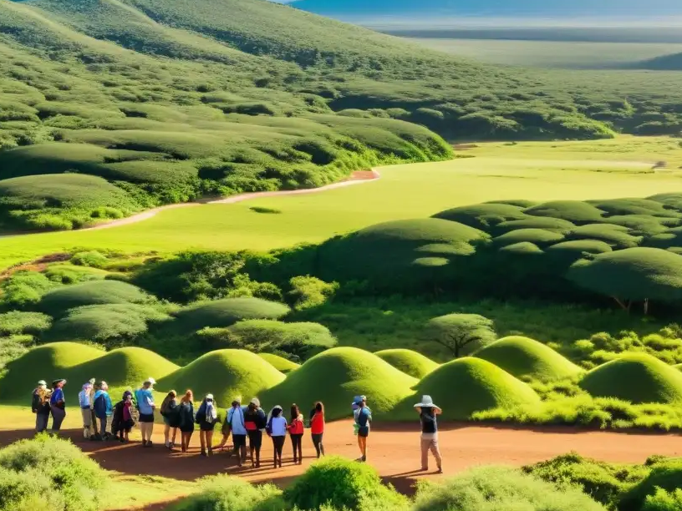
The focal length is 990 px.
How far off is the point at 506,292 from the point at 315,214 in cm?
2545

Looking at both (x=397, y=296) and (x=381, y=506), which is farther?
(x=397, y=296)

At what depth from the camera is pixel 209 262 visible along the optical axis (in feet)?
187

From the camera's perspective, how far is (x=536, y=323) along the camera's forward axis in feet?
159

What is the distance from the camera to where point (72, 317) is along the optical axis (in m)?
45.7

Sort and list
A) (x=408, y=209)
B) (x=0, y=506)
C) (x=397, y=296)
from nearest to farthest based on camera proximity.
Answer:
(x=0, y=506) → (x=397, y=296) → (x=408, y=209)

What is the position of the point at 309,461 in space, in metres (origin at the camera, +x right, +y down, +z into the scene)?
(-0.83, 5.42, 26.08)

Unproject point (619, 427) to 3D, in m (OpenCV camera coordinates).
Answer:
(8.83, 5.47, 31.36)

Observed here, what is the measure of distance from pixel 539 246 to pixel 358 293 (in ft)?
35.5

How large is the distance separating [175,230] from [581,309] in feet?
106

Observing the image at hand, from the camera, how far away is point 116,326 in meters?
45.1

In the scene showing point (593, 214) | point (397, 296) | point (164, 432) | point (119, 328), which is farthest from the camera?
point (593, 214)

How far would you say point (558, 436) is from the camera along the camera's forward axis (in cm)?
3007

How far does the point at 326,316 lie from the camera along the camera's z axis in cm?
4976

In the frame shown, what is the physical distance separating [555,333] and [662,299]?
20.8 feet

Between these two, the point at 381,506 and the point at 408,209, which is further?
the point at 408,209

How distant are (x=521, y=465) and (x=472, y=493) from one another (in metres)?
7.39

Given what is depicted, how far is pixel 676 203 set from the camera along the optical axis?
68737 mm

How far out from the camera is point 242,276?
55995mm

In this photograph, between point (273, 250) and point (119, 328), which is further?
point (273, 250)

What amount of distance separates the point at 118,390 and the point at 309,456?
34.0ft

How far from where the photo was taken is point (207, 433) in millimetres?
26529

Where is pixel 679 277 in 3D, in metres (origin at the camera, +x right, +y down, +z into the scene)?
(17.10, 1.12, 49.96)
